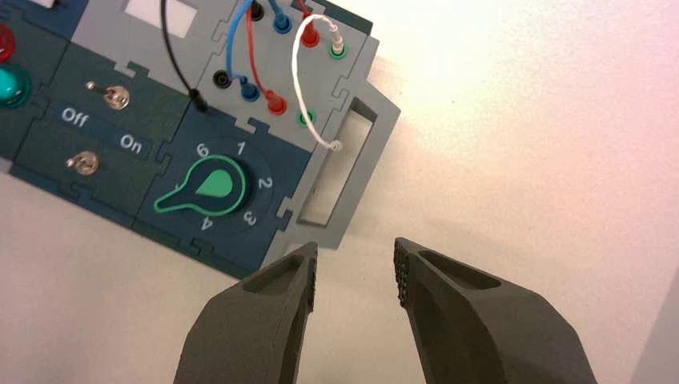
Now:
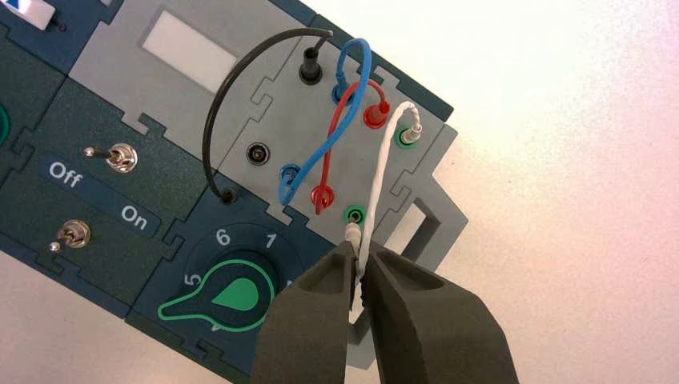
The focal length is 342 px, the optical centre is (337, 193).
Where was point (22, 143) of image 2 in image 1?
[41, 97]
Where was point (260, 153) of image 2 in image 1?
[224, 78]
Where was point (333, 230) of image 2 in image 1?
[290, 132]
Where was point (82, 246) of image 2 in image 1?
[92, 173]
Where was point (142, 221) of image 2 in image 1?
[138, 146]
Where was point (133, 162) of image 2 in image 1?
[126, 100]
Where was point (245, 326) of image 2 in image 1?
[224, 210]
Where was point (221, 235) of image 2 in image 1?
[201, 149]
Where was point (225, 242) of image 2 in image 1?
[205, 153]
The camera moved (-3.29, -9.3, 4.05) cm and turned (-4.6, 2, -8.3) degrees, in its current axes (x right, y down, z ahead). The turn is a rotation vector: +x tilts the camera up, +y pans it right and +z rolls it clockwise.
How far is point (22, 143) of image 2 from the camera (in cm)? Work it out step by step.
In image 1: (41, 97)
Lens distortion: small
Without the rotation = (41, 97) rotated by (4.6, -2, 8.3) degrees = (30, 17)
Shift in y = 17 - 143 = -126 px
Pixels from centre = 17 - 193 = -176 px
Depth = (focal length × move down - pixels from centre × move ahead) / shift = (342 × (-9.3) - (-176) × 4.05) / (-126) = (-3180.6 - (-712.8)) / (-126) = -2467.8 / (-126) = 19.6 cm
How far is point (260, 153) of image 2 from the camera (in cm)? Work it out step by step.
In image 1: (224, 78)
Lens distortion: small
Without the rotation = (224, 78) rotated by (4.6, -2, 8.3) degrees = (227, 28)
Shift in y = 28 - 153 = -125 px
Pixels from centre = 28 - 193 = -165 px
Depth = (focal length × move down - pixels from centre × move ahead) / shift = (342 × (-9.3) - (-165) × 4.05) / (-125) = (-3180.6 - (-668.25)) / (-125) = -2512.35 / (-125) = 20.1 cm
